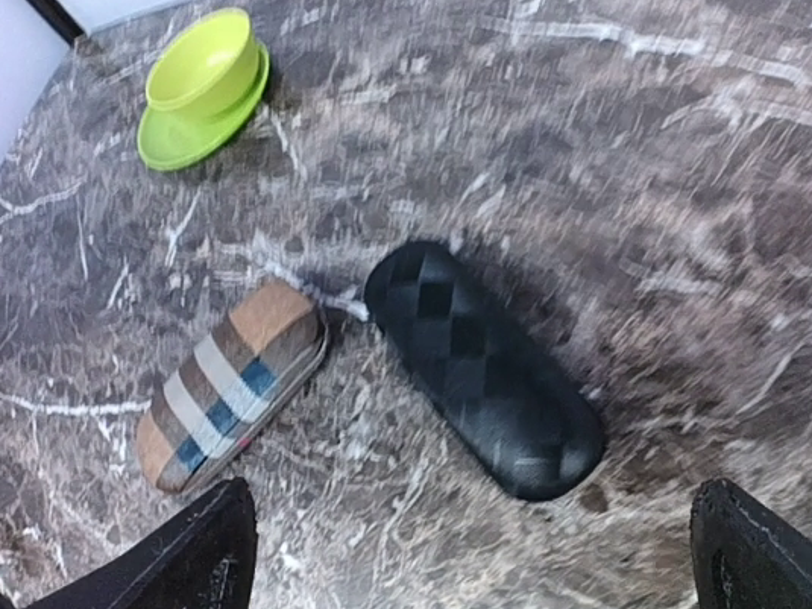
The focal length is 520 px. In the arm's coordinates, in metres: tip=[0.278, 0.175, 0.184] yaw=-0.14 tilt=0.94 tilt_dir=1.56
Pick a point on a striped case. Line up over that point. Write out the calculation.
Striped case: pixel (251, 365)
Going straight down, the gripper lands at: (534, 508)
Gap right in the image ≈ -0.151 m
Gap up in the image ≈ 0.072 m
Image right, in the arm's axes = (cos(yaw), sin(yaw)) = (cos(-0.14), sin(-0.14)) = (0.990, -0.140)
Image up, in the arm's axes = (-sin(yaw), cos(yaw)) = (0.140, 0.990)
Move = gap right × image right + gap up × image up = -0.151 × (0.990, -0.140) + 0.072 × (0.140, 0.990) = (-0.139, 0.092) m
New position = tip + move = (0.278, 0.175) + (-0.139, 0.092) = (0.139, 0.267) m
Distance to move = √((-0.139)² + 0.092²) = 0.167 m
Already lined up (within 0.02 m)? 0.167 ≥ 0.02, so no
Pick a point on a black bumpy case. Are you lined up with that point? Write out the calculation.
Black bumpy case: pixel (507, 397)
Going straight down, the gripper lands at: (534, 508)
Gap right in the image ≈ -0.008 m
Gap up in the image ≈ 0.051 m
Image right, in the arm's axes = (cos(yaw), sin(yaw)) = (cos(-0.14), sin(-0.14)) = (0.990, -0.140)
Image up, in the arm's axes = (-sin(yaw), cos(yaw)) = (0.140, 0.990)
Move = gap right × image right + gap up × image up = -0.008 × (0.990, -0.140) + 0.051 × (0.140, 0.990) = (-0.001, 0.052) m
New position = tip + move = (0.278, 0.175) + (-0.001, 0.052) = (0.277, 0.227) m
Distance to move = √((-0.001)² + 0.052²) = 0.052 m
Lined up (within 0.02 m)? 0.052 ≥ 0.02, so no
